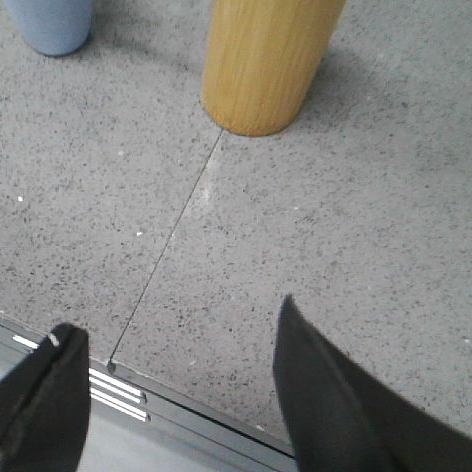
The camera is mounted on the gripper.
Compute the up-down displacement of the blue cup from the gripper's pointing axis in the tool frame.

8.0 cm up

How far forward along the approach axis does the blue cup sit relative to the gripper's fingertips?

approx. 29.7 cm

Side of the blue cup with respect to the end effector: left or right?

left

